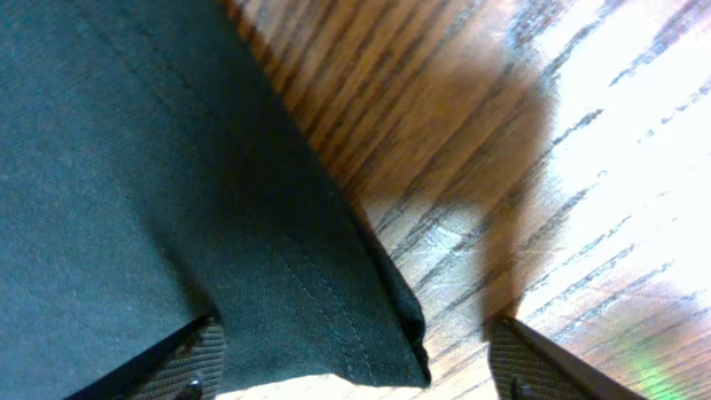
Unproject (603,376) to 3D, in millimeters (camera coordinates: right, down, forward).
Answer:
(42, 30, 62)

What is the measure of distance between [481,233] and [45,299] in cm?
11.0

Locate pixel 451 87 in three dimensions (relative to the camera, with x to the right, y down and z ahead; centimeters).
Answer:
(1.6, -1.9, 6.2)

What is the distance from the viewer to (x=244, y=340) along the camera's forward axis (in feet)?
0.329

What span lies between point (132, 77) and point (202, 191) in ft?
0.077

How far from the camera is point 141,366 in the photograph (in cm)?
6.5

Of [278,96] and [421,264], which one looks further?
[421,264]

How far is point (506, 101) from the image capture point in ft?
0.205

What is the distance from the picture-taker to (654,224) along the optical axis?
74 mm

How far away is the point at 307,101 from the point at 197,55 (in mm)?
19

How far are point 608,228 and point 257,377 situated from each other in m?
0.100

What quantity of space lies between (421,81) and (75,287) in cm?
9.6

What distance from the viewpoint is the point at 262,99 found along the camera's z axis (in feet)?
0.206

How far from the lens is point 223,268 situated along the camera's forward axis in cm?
8.6

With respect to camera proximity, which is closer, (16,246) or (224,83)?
(224,83)

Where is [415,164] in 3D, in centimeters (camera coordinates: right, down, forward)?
(1.1, -0.7, 7.1)

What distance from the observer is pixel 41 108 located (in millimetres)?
66

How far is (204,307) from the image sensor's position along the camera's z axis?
0.094m

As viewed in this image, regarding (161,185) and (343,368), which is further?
(343,368)

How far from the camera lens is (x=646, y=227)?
2.95 inches

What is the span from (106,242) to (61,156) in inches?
0.85
